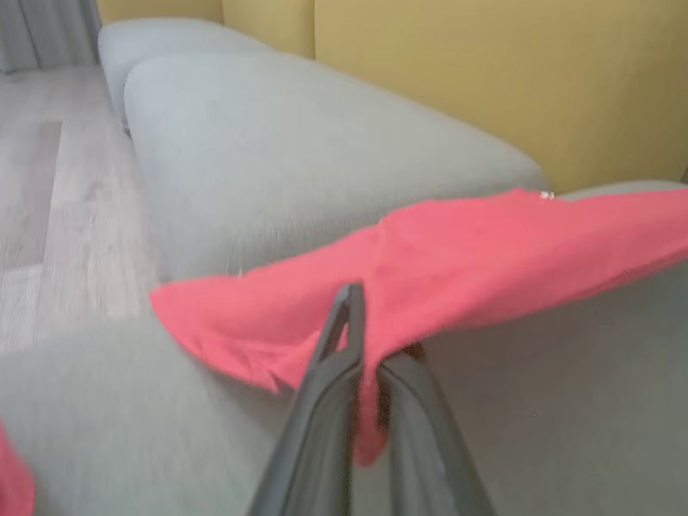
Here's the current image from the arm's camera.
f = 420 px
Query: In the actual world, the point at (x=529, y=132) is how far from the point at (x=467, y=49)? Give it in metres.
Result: About 0.233m.
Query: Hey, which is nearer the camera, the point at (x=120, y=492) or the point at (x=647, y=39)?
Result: It looks like the point at (x=120, y=492) is nearer.
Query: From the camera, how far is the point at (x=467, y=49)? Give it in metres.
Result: Its depth is about 0.840m.
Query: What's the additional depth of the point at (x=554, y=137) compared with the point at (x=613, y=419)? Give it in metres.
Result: Just about 0.495m.
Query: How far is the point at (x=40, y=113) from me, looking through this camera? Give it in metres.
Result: The depth is 1.996m.
